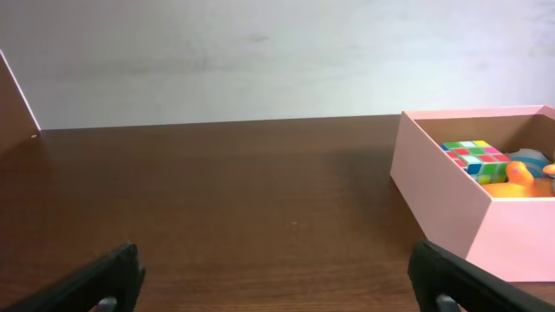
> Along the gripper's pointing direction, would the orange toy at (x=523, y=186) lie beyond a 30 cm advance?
Nope.
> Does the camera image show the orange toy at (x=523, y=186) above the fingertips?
Yep.
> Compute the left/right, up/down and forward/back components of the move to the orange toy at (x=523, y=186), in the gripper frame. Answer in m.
The gripper should go 0.248 m right, 0.079 m down and 0.169 m forward.
